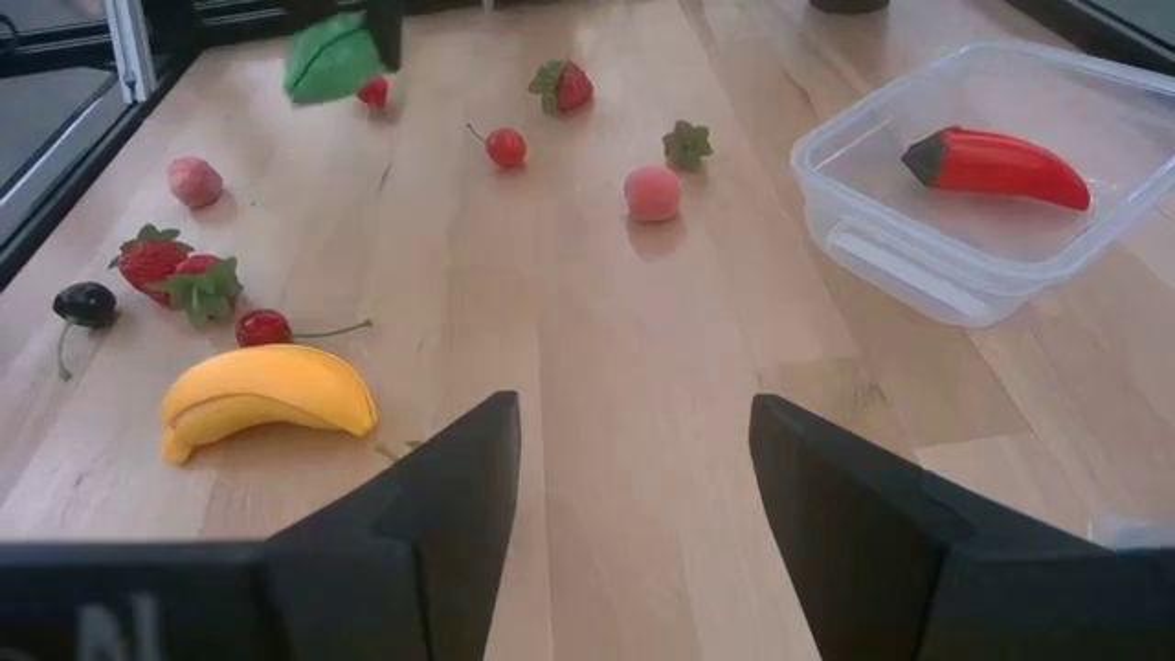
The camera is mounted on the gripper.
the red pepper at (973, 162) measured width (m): 0.03
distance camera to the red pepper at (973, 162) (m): 0.30
